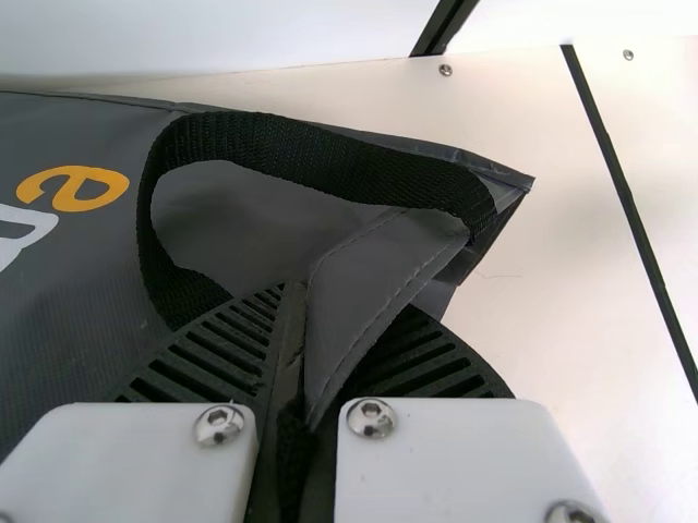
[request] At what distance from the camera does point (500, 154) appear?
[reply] 430 millimeters or so.
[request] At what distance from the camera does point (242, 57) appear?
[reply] 366 millimeters or so.
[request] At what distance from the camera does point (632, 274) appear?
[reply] 439 millimeters or so.
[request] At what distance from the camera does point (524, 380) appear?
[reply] 383 millimeters or so.
